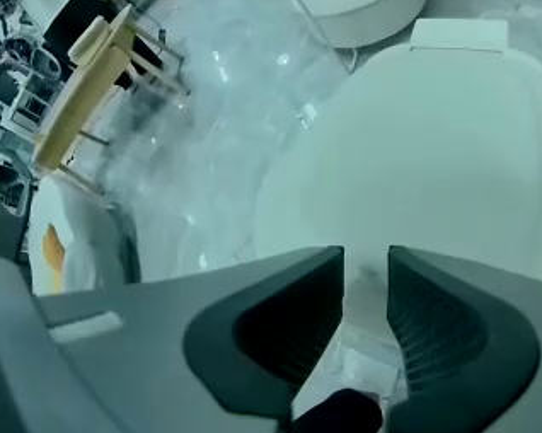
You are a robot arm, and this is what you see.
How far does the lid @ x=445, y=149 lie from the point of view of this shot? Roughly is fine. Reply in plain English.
From the viewpoint of this photo, the lid @ x=445, y=149 is 14 cm away.
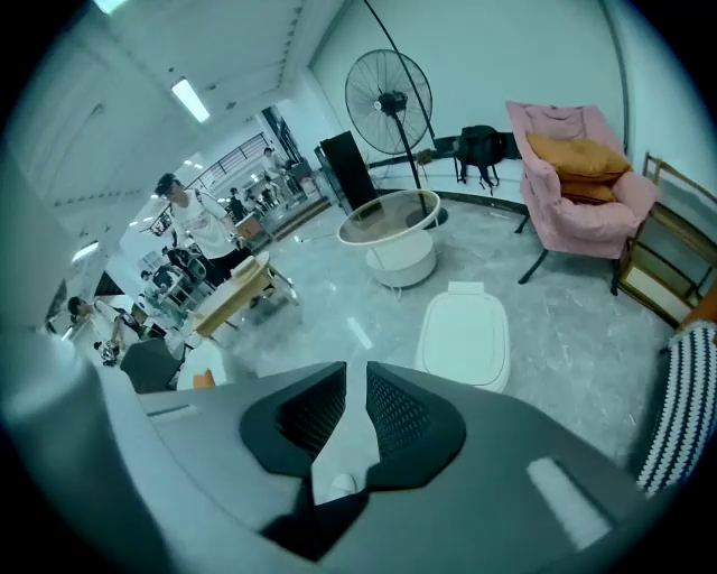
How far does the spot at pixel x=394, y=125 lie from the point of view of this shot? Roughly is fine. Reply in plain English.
From the viewpoint of this photo, the spot at pixel x=394, y=125 is 102 cm away.
